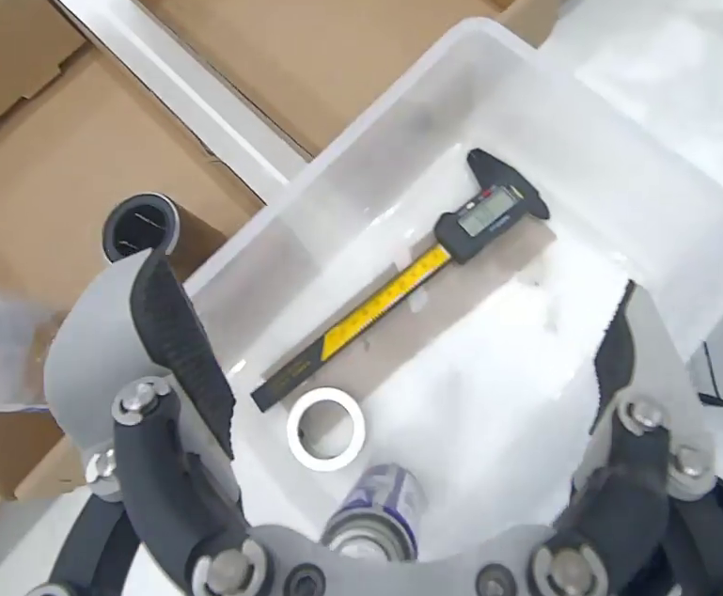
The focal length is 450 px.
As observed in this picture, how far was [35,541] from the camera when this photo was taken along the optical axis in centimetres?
32.5

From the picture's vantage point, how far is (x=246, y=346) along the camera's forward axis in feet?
1.042

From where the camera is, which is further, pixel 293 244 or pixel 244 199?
pixel 244 199

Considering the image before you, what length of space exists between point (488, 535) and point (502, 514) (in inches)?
0.59

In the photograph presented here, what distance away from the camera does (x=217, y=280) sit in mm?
238

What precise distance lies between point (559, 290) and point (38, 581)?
0.402m

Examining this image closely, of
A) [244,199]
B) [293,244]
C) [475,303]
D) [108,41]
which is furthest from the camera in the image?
[108,41]

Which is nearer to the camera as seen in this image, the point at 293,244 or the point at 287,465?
the point at 293,244

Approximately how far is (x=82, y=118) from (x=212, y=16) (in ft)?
0.461

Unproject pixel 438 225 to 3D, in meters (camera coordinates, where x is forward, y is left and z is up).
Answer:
(0.297, -0.051, 0.049)

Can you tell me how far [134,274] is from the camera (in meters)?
0.108

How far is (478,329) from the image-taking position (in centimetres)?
29.4

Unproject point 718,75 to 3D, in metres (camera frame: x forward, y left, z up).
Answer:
(0.298, -0.273, 0.170)

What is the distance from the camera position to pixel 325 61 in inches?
14.16

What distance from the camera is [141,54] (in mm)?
397

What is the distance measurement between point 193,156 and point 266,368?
17.8cm

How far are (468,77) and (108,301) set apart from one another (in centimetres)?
24.3

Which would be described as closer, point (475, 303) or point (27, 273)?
point (475, 303)

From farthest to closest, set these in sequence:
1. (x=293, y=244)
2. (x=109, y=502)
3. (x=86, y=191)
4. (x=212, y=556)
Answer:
(x=86, y=191) > (x=293, y=244) > (x=109, y=502) > (x=212, y=556)

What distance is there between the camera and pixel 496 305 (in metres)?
0.295

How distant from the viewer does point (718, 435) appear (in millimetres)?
597

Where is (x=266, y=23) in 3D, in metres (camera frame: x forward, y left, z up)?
(0.378, 0.082, 0.235)

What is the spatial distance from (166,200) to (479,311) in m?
0.205
